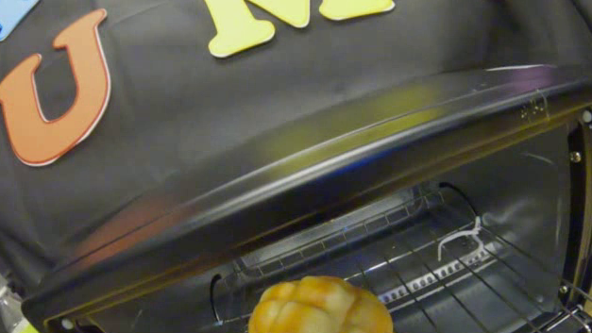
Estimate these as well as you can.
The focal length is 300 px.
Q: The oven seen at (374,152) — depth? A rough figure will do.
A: approximately 3 in
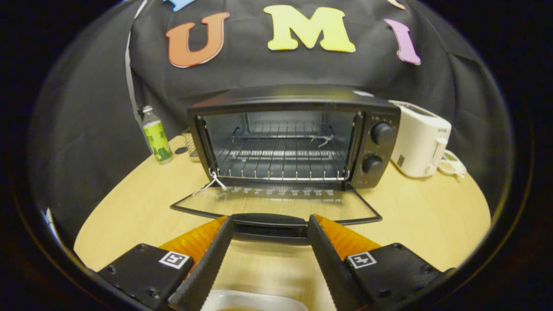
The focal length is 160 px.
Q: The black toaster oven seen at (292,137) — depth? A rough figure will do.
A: approximately 18 in
